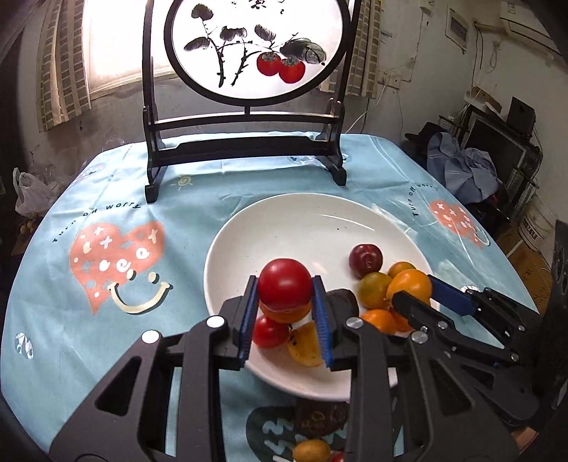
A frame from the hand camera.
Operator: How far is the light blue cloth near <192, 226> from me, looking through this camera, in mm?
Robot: 268 millimeters.
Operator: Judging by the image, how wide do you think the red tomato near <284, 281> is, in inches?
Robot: 1.1 inches.
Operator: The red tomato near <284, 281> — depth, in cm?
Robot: 10.6 centimeters.
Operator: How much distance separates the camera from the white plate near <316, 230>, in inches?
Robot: 11.4 inches.
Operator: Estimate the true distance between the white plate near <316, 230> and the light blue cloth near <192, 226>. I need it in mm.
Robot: 165 millimeters.
